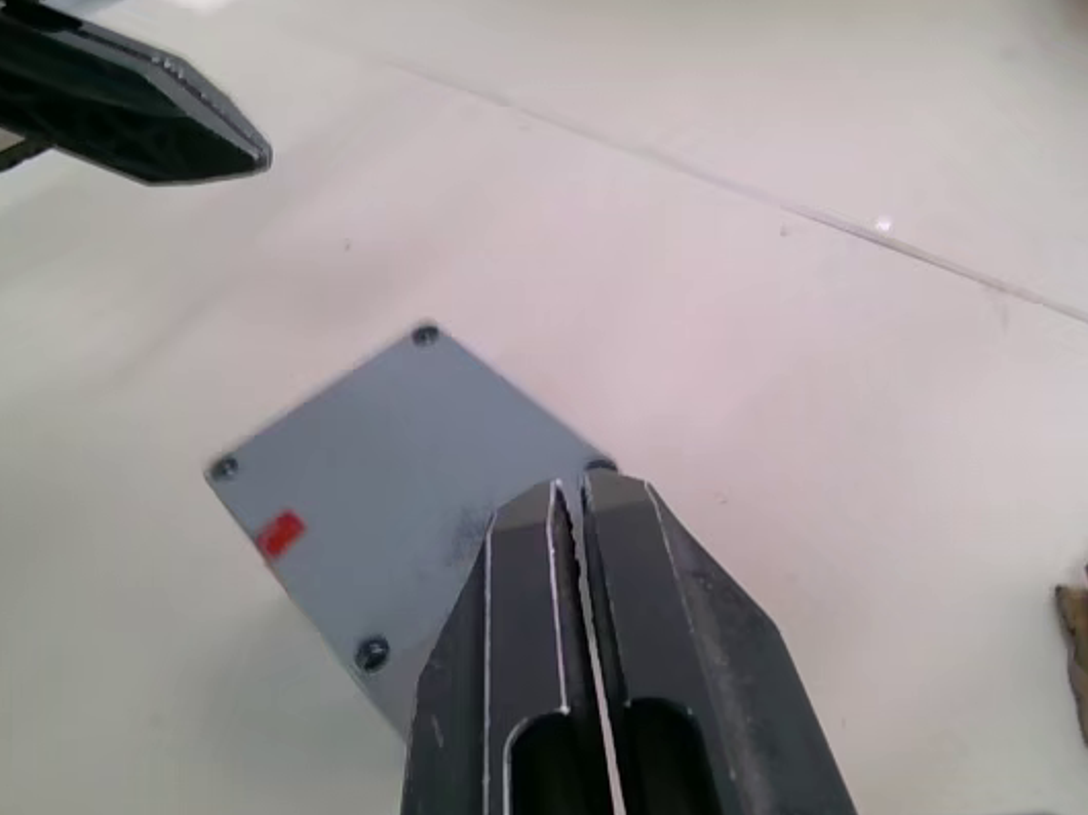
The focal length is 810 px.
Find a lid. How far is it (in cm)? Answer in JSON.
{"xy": [399, 506], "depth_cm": 16.0}
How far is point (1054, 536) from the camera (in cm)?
21.2
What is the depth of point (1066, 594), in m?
0.196
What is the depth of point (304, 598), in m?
0.151
